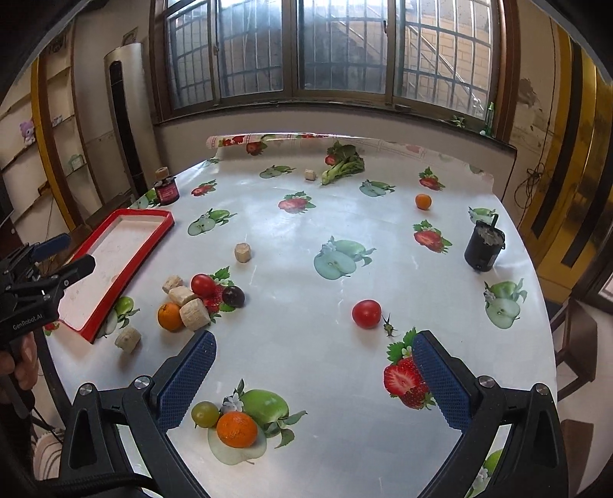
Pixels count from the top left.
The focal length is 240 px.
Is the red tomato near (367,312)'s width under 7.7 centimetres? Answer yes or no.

yes

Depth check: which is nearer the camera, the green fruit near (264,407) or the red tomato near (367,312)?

the green fruit

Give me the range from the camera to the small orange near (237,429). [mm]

approximately 154 millimetres

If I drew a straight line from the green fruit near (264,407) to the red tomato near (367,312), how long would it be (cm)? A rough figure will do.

approximately 15 centimetres

